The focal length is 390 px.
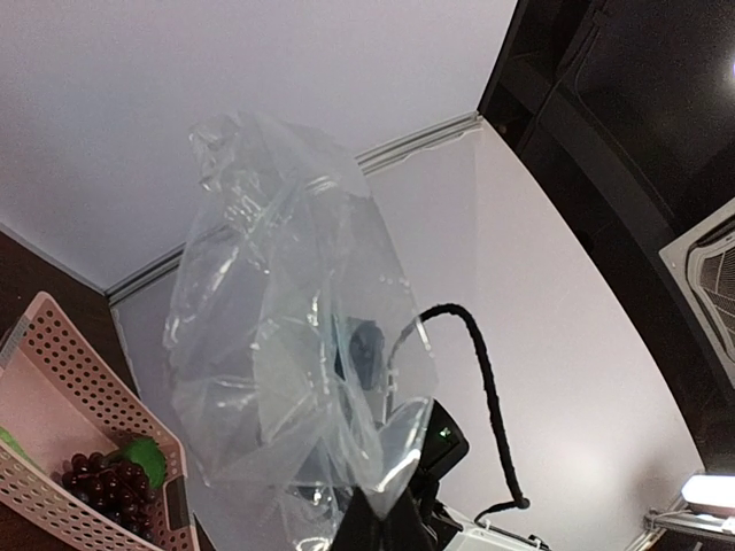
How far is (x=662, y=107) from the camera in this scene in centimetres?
155.4

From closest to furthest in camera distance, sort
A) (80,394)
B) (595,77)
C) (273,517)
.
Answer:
(80,394) → (273,517) → (595,77)

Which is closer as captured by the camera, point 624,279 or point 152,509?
point 152,509

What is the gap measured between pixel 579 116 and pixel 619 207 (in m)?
0.616

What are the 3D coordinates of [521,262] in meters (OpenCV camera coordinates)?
(0.307, -0.052, 0.780)

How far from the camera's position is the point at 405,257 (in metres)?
0.772

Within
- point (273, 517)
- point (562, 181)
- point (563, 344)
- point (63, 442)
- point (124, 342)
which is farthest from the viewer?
point (562, 181)

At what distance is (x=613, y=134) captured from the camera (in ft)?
6.300

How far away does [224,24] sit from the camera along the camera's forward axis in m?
0.385

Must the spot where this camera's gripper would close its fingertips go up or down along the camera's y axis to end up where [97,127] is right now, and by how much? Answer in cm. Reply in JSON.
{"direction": "up", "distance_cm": 26.2}

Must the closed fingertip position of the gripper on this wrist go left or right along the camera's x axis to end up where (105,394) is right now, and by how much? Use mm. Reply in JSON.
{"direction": "left", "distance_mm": 345}

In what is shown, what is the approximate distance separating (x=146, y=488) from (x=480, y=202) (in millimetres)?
806

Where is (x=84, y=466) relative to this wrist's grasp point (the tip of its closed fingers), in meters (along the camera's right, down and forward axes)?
(-0.300, 0.131, 0.194)

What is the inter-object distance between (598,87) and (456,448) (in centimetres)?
238.7

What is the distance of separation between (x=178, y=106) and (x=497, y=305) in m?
0.663

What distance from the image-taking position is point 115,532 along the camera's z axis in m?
0.246

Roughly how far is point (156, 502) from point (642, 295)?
103.76 inches

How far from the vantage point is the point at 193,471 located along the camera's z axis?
1.896 ft

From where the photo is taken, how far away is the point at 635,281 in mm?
2132

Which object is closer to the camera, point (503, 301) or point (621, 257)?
point (503, 301)

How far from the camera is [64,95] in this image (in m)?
0.317

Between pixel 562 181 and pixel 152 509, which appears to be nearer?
pixel 152 509

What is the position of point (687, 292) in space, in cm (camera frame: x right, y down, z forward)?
(159.3, 2.6, 154.7)

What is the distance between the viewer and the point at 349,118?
70.5 cm

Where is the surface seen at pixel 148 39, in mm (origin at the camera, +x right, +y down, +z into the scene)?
(-271, -293, 338)

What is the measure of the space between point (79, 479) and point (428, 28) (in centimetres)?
82.9

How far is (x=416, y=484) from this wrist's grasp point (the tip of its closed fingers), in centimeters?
27.7
